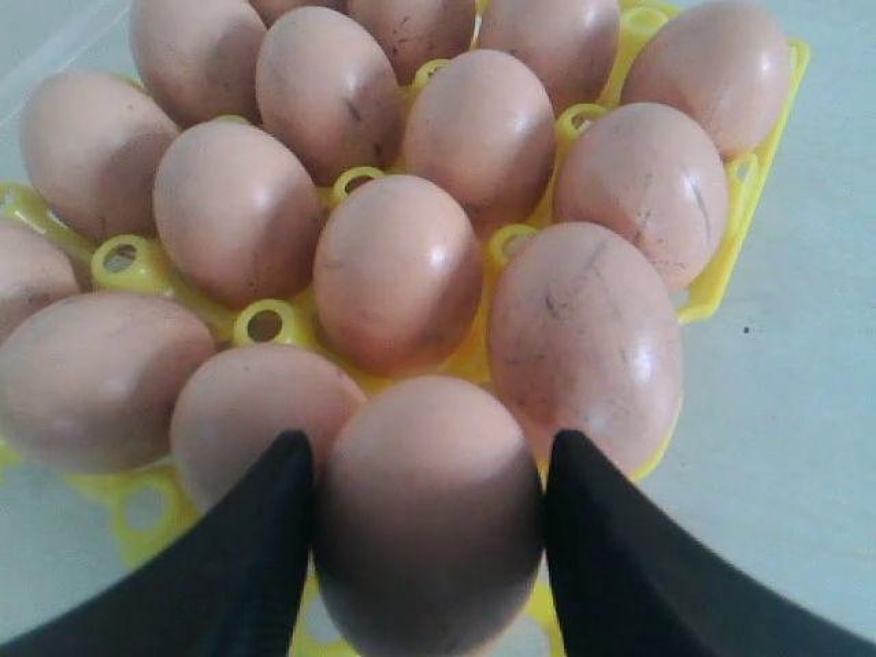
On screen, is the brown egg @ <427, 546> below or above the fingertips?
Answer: Below.
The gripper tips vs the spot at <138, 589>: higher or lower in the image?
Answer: Higher.
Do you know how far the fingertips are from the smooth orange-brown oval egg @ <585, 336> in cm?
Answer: 4.2 centimetres.
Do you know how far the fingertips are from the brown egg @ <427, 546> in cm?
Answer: 2.5 centimetres.
